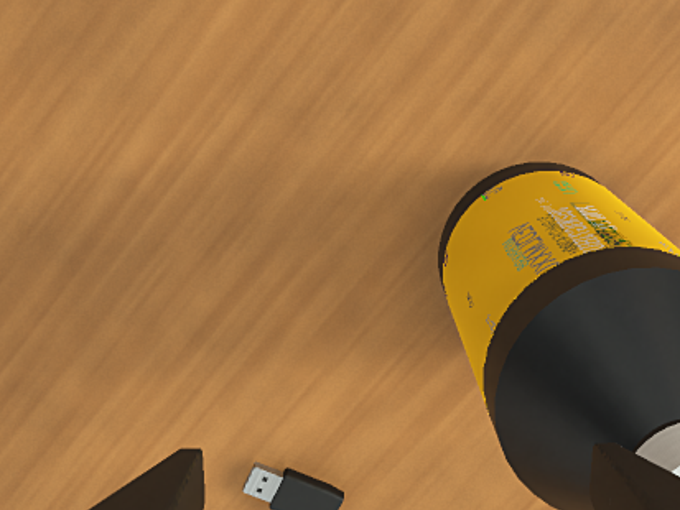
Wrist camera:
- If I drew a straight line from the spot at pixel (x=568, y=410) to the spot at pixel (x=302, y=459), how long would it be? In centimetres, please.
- 17.4 cm
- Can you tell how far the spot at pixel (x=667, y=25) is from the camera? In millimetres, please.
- 322 mm
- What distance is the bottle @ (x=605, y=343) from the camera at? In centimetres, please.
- 21.4 cm
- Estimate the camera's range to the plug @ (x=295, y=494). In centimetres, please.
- 36.5 cm
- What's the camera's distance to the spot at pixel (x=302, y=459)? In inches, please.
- 14.5 in
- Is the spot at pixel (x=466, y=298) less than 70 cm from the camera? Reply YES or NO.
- YES
